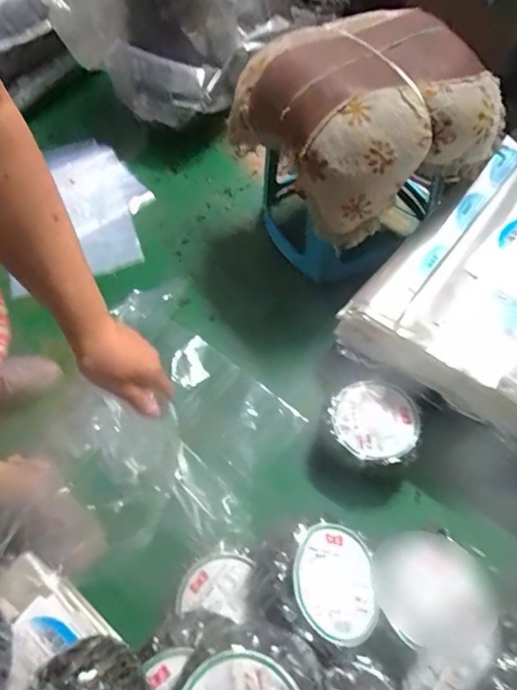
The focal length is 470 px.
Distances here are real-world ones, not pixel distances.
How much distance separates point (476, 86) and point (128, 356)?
0.80 m

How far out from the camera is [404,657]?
66.2 centimetres

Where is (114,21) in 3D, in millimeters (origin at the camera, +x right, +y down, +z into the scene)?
(-375, -840, 1226)

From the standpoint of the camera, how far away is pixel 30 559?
2.607 ft

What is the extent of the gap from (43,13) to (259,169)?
0.68 m

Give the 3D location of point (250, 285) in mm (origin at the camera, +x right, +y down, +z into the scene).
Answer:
(-21, -146, 1164)

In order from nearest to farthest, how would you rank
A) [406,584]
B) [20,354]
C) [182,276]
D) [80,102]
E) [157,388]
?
[157,388]
[406,584]
[20,354]
[182,276]
[80,102]

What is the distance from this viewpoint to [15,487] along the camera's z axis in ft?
2.76

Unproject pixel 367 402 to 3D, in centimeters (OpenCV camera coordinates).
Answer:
(19.7, 10.5, 85.7)

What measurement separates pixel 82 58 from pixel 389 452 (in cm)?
126.7

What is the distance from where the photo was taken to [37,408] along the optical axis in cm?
92.7

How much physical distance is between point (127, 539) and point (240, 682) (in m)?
0.36

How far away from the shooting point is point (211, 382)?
1.00m

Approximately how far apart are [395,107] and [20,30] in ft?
3.46

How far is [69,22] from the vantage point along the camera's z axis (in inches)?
48.29

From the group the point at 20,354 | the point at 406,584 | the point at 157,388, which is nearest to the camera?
the point at 157,388

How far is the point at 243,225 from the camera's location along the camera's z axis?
1.25 meters

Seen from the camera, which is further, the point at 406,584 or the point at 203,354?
the point at 203,354

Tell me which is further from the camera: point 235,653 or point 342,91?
point 342,91

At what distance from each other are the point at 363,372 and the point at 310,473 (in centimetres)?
24.0

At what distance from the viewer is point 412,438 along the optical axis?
2.690 ft

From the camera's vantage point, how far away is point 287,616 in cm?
62.1

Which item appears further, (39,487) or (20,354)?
(20,354)
